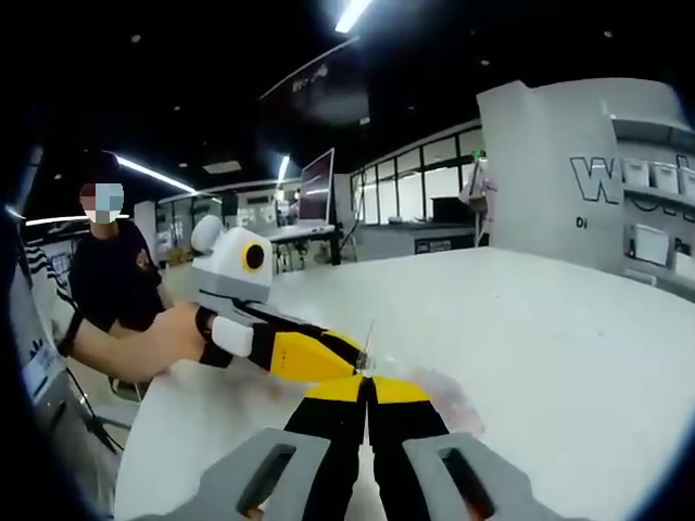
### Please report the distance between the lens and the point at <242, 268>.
0.19 meters

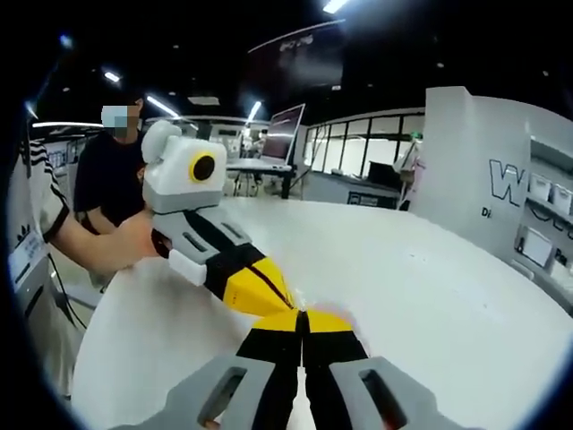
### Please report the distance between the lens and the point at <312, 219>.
0.59 meters

